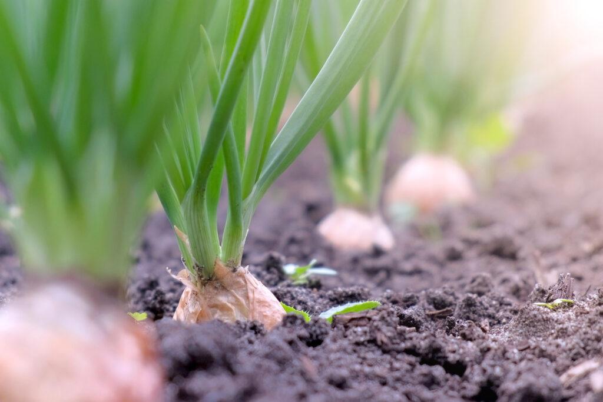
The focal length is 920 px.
(1) How wide is the pale beige bulb @ column 429, row 183, so I know how far to open the claw? Round it.
Solution: I'd put it at 4 cm.
(2) Looking at this photo, what's the depth of the onion bulb @ column 228, row 298? Round it.
Solution: I'd say 33 cm.
(3) Estimate how far from the lens the tiny green sprout @ column 334, row 309 is. Round it.
Solution: Its depth is about 34 cm.
(4) depth of the pale beige bulb @ column 429, row 183
Round it.
Solution: Around 70 cm.
(5) What is the longest measurement of the tiny green sprout @ column 334, row 309? Round it.
Solution: Around 3 cm long.
(6) In the real world, how long is the pale beige bulb @ column 429, row 183? Round it.
Solution: Roughly 6 cm.
